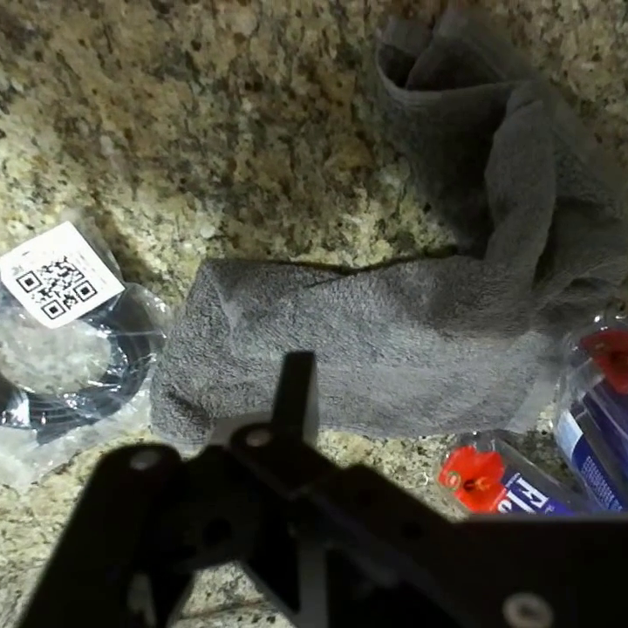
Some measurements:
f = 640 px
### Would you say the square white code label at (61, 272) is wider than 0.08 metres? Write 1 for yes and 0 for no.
0

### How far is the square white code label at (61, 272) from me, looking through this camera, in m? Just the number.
0.366

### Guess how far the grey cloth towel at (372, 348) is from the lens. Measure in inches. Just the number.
13.7

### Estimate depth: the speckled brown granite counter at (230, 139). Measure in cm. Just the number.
37.5

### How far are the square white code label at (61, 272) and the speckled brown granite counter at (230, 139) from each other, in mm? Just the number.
123

